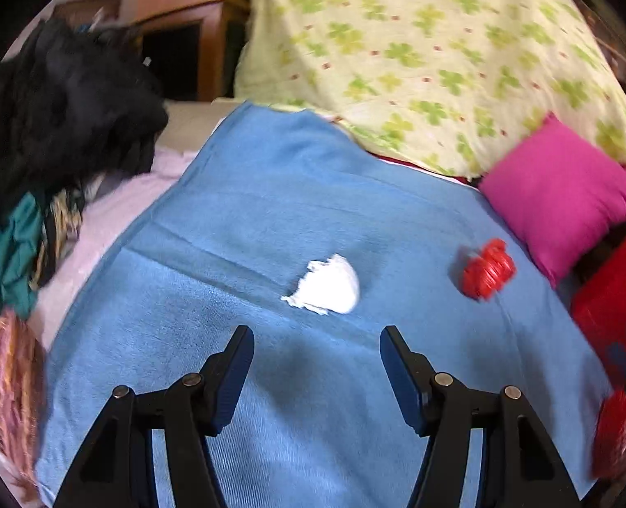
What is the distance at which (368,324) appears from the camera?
23.4 cm

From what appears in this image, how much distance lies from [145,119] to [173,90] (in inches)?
16.62

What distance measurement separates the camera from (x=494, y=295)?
0.278 metres

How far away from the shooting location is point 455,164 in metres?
0.684

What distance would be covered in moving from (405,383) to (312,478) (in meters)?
0.126

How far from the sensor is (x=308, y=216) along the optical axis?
0.345m

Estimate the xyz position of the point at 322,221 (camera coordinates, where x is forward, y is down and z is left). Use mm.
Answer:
(340, -44, -13)

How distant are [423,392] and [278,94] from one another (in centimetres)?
94.5

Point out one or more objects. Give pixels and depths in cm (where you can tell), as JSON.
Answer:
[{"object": "crumpled white tissue", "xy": [328, 285], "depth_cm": 22.0}, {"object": "green-patterned quilt", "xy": [418, 66], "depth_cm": 62.7}, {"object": "pink cushion", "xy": [562, 193]}, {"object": "crumpled red plastic bag", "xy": [488, 269], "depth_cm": 25.1}, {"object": "blue cloth", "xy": [274, 214], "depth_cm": 34.0}]

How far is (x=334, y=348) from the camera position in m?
0.209

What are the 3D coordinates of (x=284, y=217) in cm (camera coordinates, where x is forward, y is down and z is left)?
(33.6, -4.9, 3.8)

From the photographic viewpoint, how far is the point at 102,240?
26.2 cm

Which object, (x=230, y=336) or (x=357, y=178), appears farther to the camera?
(x=357, y=178)

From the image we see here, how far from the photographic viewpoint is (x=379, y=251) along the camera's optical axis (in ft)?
1.030

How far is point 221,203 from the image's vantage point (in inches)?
13.51

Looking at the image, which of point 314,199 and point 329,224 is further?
point 314,199

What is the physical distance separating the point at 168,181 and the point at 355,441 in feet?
1.519

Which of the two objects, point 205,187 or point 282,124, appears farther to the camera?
point 282,124
